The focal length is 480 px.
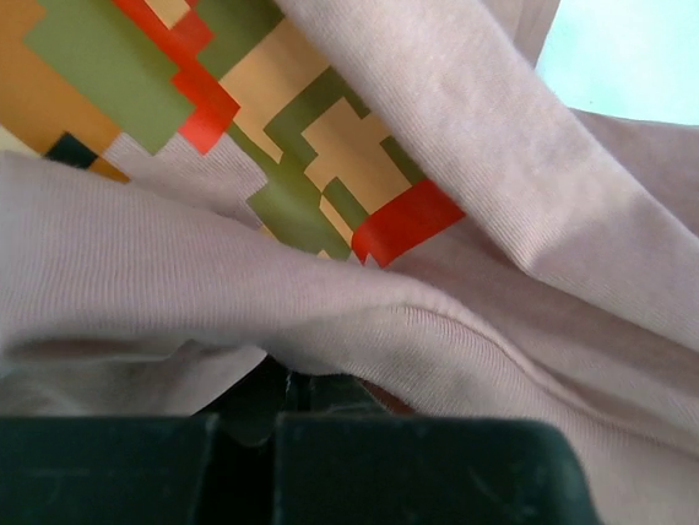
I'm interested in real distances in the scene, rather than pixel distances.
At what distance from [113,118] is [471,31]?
7.3 cm

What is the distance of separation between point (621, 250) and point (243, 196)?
8.6cm

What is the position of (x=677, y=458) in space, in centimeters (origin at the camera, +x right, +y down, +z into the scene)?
(7.5, 4.5, 11.2)

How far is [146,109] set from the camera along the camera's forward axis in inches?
3.78

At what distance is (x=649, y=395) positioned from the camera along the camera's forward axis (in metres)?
0.110

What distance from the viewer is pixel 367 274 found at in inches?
4.03

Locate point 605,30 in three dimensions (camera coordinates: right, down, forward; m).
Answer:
(0.122, -0.111, 0.237)

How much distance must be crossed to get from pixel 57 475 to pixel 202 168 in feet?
0.273

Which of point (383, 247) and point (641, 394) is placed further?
point (383, 247)

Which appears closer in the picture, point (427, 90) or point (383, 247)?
point (427, 90)

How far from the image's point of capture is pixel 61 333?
3.13 inches

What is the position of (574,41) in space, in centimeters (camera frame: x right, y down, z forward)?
(10.5, -10.3, 23.0)

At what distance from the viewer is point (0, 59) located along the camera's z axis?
0.275ft

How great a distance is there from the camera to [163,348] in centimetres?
9.4

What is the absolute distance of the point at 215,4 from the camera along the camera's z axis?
0.099m

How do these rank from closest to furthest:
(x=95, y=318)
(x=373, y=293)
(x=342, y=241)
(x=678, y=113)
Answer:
(x=95, y=318), (x=373, y=293), (x=342, y=241), (x=678, y=113)

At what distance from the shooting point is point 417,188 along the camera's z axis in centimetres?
12.9

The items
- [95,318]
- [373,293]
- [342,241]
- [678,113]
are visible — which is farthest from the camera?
[678,113]

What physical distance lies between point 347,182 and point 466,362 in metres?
0.053

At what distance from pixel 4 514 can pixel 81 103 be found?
8.3cm

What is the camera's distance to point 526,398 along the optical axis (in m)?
0.114

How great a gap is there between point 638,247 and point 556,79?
0.158 meters
